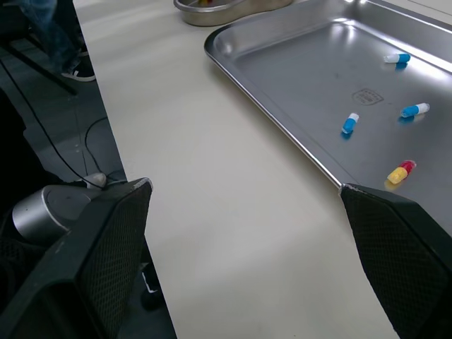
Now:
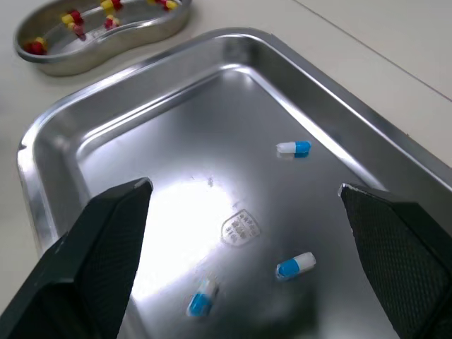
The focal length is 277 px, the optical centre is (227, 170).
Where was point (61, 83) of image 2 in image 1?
[204, 31]
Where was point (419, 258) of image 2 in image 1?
on the gripper
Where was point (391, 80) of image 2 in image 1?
out of view
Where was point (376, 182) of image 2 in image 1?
out of view
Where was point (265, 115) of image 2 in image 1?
[369, 45]
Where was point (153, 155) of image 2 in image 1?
[290, 63]
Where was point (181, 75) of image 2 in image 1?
[304, 20]
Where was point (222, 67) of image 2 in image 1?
[330, 20]
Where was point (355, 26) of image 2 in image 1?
out of view
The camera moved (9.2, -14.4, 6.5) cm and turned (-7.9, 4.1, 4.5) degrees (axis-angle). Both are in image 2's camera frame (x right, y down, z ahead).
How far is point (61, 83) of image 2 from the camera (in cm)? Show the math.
In image 1: (204, 31)
Lens distortion: small
Corrected for the turn = (204, 31) rotated by (7.9, -4.1, -4.5) degrees = (168, -19)
Parallax in x = 168 - 61 = 107 px
Pixels from centre = 168 - 227 = -59 px
Depth = (focal length * move right - pixels from centre * move ahead) / parallax = (277 * 9.2 - (-59) * 6.5) / 107 = (2548.4 - (-383.5)) / 107 = 2931.9 / 107 = 27.4 cm
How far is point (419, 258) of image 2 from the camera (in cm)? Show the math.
In image 1: it moves with the camera, so can't triangulate
Depth by eye: about 6.2 cm
